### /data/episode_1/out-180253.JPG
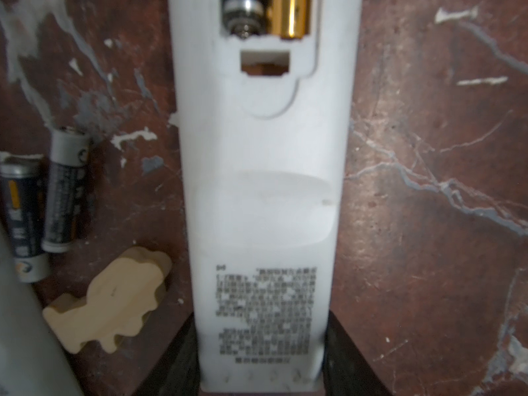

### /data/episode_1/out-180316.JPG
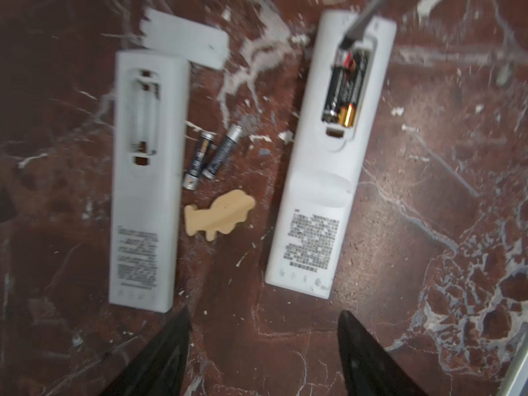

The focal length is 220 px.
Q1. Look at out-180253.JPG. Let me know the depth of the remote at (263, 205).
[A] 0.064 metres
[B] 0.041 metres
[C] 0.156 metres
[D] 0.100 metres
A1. [A] 0.064 metres

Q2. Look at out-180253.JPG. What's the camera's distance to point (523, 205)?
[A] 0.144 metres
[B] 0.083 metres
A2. [B] 0.083 metres

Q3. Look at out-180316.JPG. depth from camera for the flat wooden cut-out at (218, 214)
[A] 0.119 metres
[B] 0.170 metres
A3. [B] 0.170 metres

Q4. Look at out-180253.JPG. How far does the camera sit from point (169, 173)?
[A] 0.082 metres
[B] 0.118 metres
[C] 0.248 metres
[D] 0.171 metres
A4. [A] 0.082 metres

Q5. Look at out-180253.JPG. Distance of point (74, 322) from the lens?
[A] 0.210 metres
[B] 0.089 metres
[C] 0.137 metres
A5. [B] 0.089 metres

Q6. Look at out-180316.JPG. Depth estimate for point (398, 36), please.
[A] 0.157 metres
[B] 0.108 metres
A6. [A] 0.157 metres

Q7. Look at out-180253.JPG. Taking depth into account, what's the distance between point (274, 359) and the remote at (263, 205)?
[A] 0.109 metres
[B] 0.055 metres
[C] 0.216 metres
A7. [B] 0.055 metres

